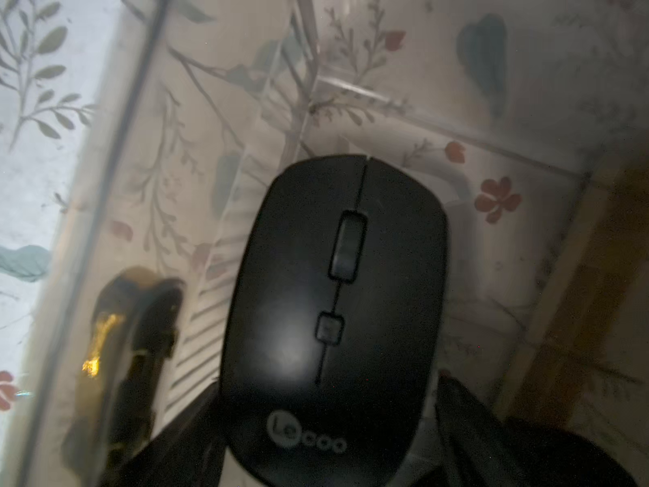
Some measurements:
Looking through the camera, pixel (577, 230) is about 10.1 cm away.
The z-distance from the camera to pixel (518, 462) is 6.1 cm.
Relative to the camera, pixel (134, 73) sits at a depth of 9.0 cm.
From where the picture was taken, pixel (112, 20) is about 8.7 cm away.
